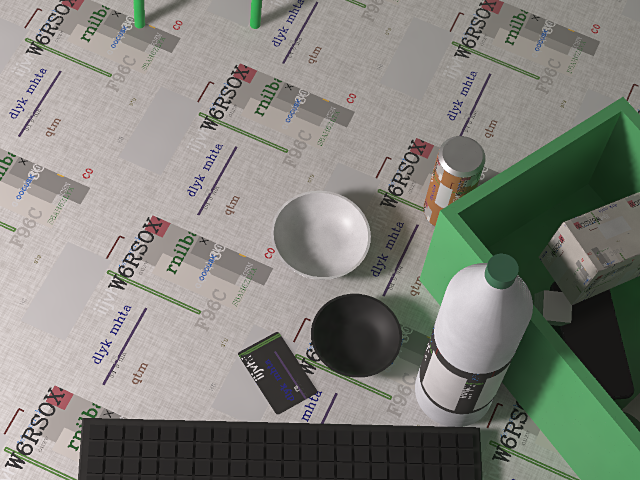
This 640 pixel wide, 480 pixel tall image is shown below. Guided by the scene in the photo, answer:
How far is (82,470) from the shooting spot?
1.70 meters

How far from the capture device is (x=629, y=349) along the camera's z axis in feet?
6.00

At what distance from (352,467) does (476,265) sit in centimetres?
28.8

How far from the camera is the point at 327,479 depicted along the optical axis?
172.0cm

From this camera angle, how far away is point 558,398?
1.69 metres

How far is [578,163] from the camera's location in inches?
72.15

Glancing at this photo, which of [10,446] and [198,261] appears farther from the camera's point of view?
[198,261]

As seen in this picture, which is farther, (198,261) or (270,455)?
(198,261)

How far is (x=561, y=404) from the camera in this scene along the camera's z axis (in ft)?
5.56

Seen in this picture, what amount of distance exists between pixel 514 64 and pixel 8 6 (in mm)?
631

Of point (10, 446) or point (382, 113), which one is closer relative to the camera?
point (10, 446)

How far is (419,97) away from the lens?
77.41 inches

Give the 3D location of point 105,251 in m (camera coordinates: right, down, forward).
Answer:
(-0.246, 0.013, 1.839)

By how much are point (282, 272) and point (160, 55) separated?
1.076 feet

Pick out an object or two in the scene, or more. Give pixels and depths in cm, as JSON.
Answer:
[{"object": "bottle", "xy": [473, 341], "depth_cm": 157.0}, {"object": "can", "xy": [453, 174], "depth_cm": 176.9}]

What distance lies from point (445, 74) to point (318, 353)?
0.42 m

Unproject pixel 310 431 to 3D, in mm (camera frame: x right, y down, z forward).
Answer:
(-10, 208, 1740)

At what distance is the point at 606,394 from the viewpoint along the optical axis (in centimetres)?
161.9
